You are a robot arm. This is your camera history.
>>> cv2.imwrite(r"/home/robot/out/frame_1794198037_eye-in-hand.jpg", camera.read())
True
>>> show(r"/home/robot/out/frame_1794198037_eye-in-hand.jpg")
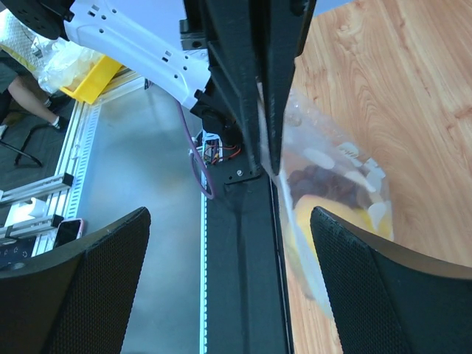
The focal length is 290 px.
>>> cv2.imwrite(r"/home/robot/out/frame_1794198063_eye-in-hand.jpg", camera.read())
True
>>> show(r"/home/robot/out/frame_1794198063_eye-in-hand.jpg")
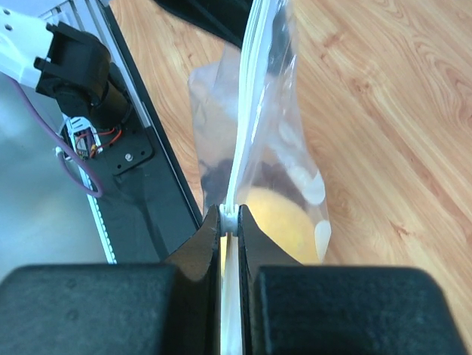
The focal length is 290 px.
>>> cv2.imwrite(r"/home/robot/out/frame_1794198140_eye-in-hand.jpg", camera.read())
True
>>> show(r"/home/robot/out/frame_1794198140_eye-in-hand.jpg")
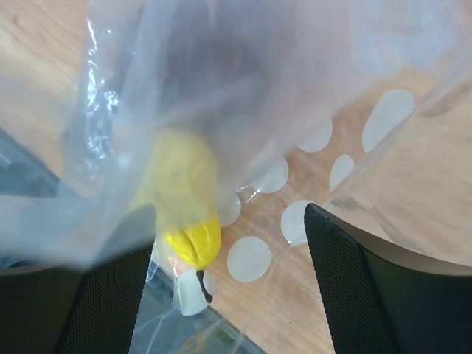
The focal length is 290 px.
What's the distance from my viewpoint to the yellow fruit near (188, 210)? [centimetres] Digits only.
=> 19.0
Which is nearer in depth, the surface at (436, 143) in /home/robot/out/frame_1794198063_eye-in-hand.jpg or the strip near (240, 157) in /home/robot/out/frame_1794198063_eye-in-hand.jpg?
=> strip near (240, 157) in /home/robot/out/frame_1794198063_eye-in-hand.jpg
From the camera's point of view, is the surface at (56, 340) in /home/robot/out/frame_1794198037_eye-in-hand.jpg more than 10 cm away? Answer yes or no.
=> no
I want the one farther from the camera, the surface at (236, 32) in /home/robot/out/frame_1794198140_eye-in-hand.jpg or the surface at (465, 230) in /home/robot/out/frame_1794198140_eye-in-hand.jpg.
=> surface at (236, 32) in /home/robot/out/frame_1794198140_eye-in-hand.jpg
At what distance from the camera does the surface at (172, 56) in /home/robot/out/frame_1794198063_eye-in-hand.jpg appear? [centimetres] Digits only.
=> 47.7
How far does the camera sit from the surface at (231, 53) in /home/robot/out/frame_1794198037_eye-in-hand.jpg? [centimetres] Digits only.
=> 12.7
